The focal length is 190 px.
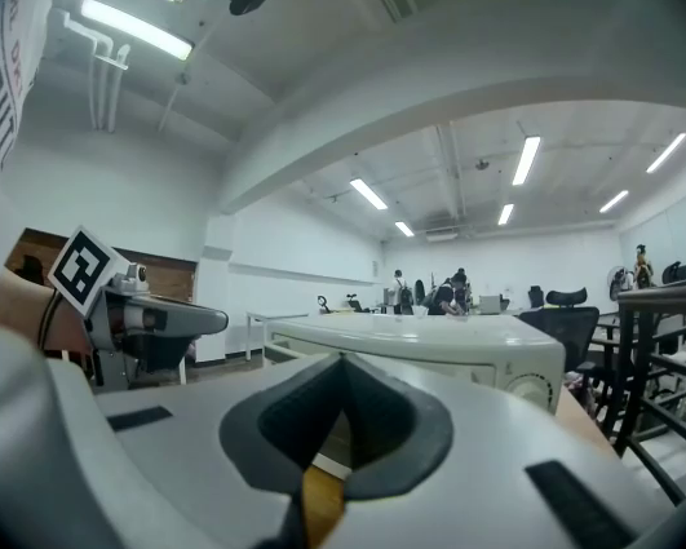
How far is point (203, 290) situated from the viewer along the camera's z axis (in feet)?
7.674

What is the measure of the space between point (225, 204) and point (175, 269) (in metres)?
1.143

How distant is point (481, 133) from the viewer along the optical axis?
7.856 feet

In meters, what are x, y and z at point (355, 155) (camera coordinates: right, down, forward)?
(0.219, -2.041, 2.983)

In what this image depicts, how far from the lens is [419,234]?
5918mm

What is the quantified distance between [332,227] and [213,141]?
3.077m

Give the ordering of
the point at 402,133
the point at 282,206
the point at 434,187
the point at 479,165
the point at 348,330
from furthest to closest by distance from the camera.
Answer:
the point at 434,187, the point at 282,206, the point at 479,165, the point at 402,133, the point at 348,330

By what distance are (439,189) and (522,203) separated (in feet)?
8.818

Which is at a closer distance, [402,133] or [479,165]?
[402,133]

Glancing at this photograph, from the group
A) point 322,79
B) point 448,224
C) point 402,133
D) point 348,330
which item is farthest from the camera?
point 448,224

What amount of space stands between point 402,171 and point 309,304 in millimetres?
3356

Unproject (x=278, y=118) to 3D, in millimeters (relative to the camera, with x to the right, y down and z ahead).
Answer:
(-736, -1730, 1725)

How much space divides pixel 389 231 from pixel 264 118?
497.7 cm

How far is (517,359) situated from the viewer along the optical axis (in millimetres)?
138

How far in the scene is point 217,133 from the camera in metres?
2.093

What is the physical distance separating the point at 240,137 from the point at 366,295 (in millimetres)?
4904

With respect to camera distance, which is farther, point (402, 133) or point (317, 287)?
point (317, 287)

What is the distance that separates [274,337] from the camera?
0.332m

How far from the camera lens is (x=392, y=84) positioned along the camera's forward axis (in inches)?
38.70

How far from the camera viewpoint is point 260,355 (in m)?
3.042

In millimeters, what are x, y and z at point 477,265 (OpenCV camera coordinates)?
(3894, -204, 4979)

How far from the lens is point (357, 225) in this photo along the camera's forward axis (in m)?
5.422

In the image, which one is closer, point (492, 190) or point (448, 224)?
point (492, 190)
